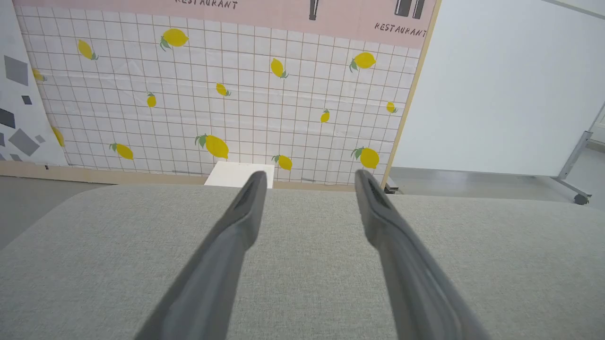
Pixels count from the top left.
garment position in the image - Not in the image.
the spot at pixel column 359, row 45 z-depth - 737 millimeters.
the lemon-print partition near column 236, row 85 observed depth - 765 millimeters.
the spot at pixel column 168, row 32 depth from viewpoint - 678 millimeters.
